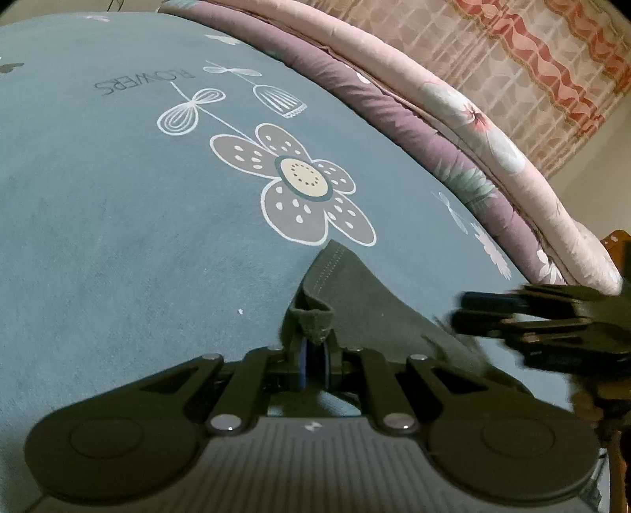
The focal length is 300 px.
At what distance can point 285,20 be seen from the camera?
1.872ft

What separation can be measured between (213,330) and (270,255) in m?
0.067

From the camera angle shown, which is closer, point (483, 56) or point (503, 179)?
point (503, 179)

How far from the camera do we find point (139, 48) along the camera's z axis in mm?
281

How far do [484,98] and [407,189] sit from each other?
193.0 centimetres

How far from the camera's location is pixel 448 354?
0.675ft

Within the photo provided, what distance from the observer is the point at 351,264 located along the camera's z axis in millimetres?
215

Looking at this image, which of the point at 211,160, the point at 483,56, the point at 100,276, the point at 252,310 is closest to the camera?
the point at 100,276

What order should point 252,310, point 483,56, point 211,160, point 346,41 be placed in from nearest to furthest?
point 252,310
point 211,160
point 346,41
point 483,56

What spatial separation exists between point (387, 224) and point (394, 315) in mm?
136

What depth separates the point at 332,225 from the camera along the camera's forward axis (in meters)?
0.248

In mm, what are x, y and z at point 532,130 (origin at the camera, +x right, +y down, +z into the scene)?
(1654, -1019, 1584)

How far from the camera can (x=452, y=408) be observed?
60 mm

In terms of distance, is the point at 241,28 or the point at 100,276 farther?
the point at 241,28

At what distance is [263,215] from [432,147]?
1.845ft

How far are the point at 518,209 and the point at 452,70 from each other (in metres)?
1.614

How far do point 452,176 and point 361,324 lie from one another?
1.918 feet

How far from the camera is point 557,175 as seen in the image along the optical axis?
5.474 ft

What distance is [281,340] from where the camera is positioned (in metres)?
0.153

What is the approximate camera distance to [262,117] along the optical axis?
31.3 cm

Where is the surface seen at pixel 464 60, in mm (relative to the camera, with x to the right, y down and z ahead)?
(1064, -1442, 1500)

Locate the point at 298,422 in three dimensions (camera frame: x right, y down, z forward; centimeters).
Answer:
(-0.3, 3.6, 6.0)

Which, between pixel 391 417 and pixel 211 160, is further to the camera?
pixel 211 160
